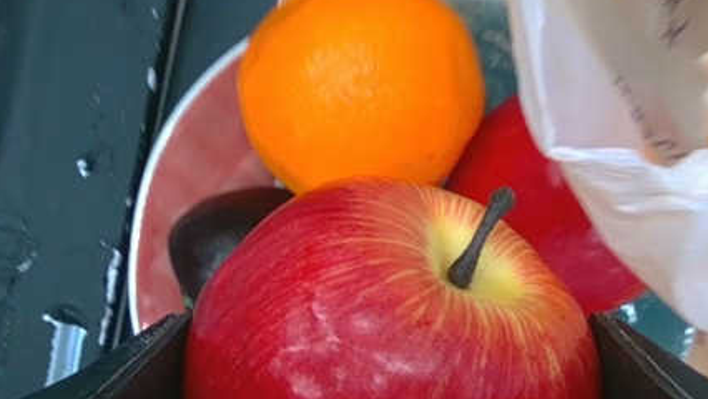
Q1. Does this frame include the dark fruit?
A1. Yes

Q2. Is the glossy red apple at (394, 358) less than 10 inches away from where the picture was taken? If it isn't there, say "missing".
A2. Yes

